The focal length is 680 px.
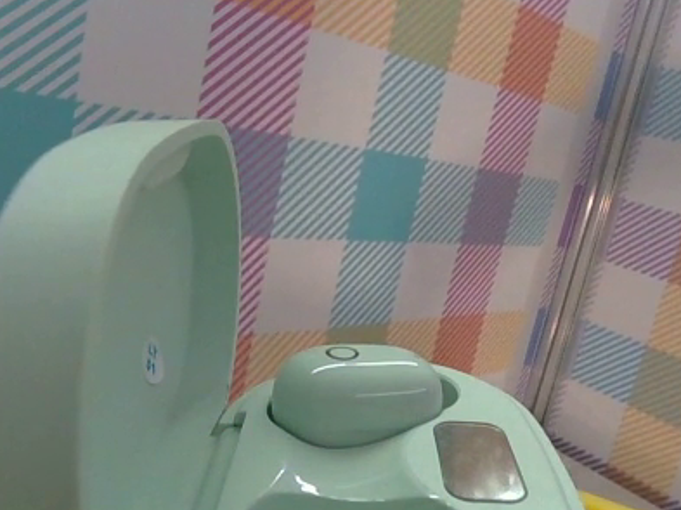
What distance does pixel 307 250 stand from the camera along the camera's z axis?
2.038ft

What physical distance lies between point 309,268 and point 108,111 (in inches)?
9.04

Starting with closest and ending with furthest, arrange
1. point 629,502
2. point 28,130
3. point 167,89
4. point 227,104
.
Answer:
1. point 28,130
2. point 167,89
3. point 227,104
4. point 629,502

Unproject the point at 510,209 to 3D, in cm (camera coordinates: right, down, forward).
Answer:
(20.6, -5.5, 81.5)

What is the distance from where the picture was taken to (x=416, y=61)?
2.109 feet

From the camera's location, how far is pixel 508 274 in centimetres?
85.9

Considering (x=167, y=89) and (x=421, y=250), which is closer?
(x=167, y=89)

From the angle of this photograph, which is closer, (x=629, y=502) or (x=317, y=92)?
(x=317, y=92)

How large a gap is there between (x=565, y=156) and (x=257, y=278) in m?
0.477

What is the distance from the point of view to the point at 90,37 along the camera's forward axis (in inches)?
17.81

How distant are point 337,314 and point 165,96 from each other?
10.78 inches

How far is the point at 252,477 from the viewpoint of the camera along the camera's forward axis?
0.072 metres

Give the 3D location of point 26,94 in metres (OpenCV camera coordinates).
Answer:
(-0.195, -0.100, 0.438)

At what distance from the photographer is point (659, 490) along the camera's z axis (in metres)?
0.859

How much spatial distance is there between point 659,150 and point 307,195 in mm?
528

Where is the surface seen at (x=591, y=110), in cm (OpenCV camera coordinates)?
(32.9, -18.9, 87.4)

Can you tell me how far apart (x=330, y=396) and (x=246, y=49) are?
1.574 ft

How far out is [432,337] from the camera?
2.574 feet

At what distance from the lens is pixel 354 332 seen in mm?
692

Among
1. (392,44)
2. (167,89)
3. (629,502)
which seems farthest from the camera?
(629,502)

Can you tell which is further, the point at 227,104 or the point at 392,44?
the point at 392,44

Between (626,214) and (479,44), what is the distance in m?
0.361

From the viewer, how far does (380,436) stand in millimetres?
80
